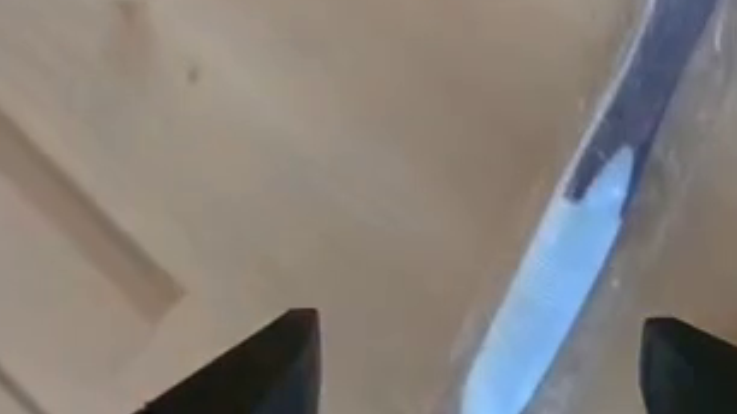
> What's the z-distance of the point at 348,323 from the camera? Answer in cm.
~15 centimetres
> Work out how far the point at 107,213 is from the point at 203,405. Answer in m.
~0.10 metres
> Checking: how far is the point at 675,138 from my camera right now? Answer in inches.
~5 inches
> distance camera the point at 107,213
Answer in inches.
~7 inches
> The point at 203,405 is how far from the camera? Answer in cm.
~8 centimetres
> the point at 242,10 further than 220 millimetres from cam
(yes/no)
no
